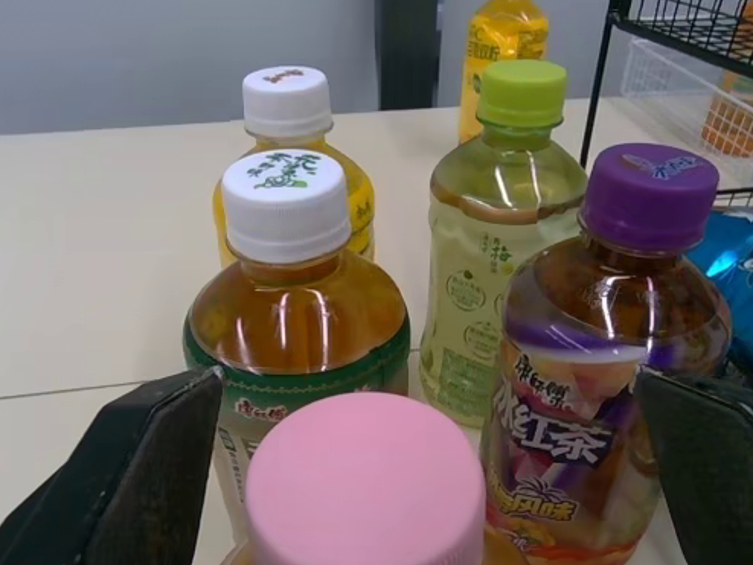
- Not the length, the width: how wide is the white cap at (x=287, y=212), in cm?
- Approx. 3.1 cm.
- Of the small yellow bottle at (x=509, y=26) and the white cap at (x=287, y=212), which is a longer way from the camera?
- The small yellow bottle.
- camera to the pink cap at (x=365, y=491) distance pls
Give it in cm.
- Approx. 7.5 cm.
